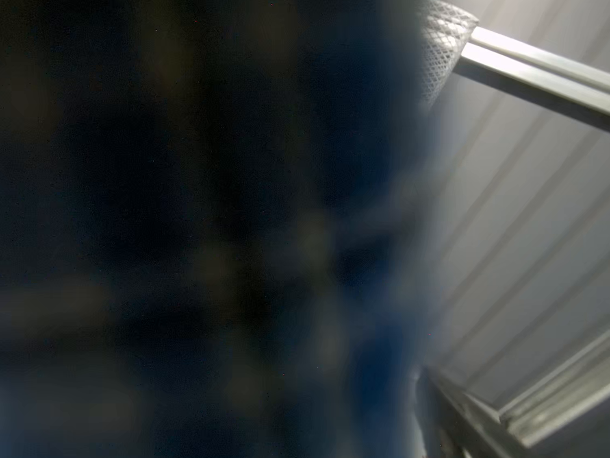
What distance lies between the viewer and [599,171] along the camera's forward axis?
36.4 centimetres

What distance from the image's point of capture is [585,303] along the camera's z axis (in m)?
0.425

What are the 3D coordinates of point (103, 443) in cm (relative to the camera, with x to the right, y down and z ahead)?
(-4.3, 4.3, 5.6)

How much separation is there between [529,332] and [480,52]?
0.400 meters

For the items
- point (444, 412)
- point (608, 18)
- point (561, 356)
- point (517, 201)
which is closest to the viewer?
point (444, 412)

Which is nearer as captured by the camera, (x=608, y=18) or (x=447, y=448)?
(x=447, y=448)

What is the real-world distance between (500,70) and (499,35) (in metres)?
0.038

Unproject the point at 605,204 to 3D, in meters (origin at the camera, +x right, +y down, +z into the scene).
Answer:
(0.375, -0.029, 0.374)

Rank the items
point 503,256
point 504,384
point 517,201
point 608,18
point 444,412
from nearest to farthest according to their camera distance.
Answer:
point 444,412 → point 608,18 → point 517,201 → point 503,256 → point 504,384

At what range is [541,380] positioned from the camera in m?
0.489

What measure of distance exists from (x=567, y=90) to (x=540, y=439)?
501 mm

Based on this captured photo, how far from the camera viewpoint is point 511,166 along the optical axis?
388 mm

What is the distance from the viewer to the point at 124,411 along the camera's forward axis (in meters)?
0.056

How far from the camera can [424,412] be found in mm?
90

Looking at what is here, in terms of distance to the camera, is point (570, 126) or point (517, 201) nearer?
point (570, 126)

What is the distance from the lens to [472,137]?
0.389 metres

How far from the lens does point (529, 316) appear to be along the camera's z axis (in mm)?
457

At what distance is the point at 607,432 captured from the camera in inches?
16.04

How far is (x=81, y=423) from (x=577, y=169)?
509 mm

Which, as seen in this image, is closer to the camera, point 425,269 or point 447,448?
point 447,448

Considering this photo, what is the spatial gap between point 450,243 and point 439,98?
20.5 centimetres

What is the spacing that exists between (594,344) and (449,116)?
1.255 ft

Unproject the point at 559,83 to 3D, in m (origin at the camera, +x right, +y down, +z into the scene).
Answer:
(0.285, -0.153, 0.329)
